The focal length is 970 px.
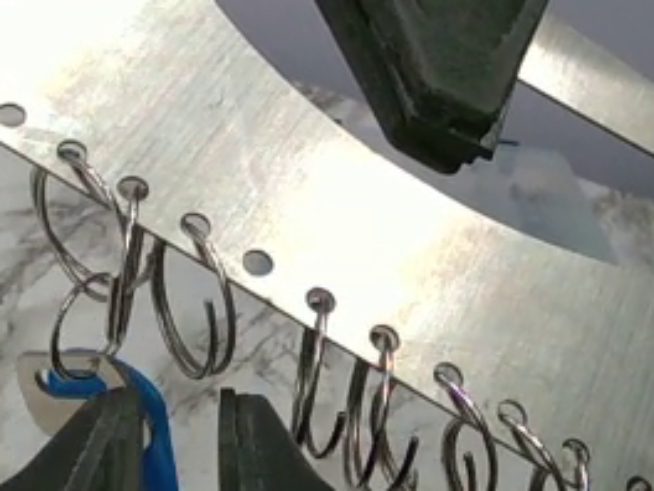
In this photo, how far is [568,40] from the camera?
0.585 feet

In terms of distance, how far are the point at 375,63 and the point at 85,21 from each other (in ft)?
0.16

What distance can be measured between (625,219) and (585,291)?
57.3 cm

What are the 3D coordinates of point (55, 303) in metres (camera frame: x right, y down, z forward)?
(-0.143, 0.031, 0.500)

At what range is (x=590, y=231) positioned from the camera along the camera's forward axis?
0.59 m

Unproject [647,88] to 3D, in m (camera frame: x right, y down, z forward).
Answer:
(0.056, -0.027, 0.178)

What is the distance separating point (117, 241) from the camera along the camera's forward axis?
1.835ft

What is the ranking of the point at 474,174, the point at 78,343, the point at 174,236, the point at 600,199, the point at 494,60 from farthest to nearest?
1. the point at 600,199
2. the point at 474,174
3. the point at 78,343
4. the point at 494,60
5. the point at 174,236

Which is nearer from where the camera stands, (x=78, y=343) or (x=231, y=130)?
(x=231, y=130)

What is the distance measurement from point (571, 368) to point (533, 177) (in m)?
0.51

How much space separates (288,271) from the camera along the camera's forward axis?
0.440 feet

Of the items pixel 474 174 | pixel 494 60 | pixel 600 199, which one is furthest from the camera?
pixel 600 199

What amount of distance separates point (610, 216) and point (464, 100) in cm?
56.6

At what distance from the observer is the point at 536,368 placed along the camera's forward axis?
13.9 centimetres

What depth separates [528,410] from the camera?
13.5 centimetres

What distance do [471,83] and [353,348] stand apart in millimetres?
49

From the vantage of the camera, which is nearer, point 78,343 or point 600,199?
point 78,343

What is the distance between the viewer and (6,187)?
585 millimetres

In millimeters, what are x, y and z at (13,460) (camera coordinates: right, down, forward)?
(-136, 93, 407)

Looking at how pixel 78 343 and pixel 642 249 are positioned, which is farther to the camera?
pixel 642 249

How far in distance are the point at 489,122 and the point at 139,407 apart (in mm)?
69

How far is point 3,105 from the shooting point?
0.441 ft

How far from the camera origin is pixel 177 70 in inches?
5.75
